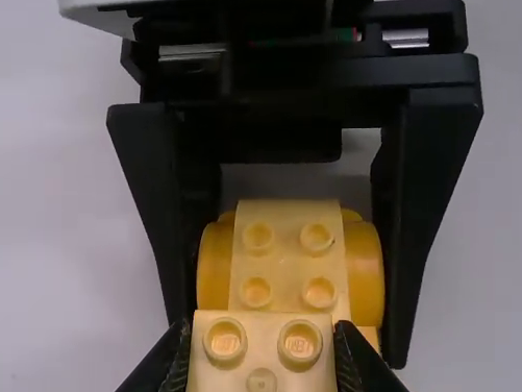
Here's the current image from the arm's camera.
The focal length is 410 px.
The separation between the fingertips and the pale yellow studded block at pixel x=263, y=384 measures 0.010 m.
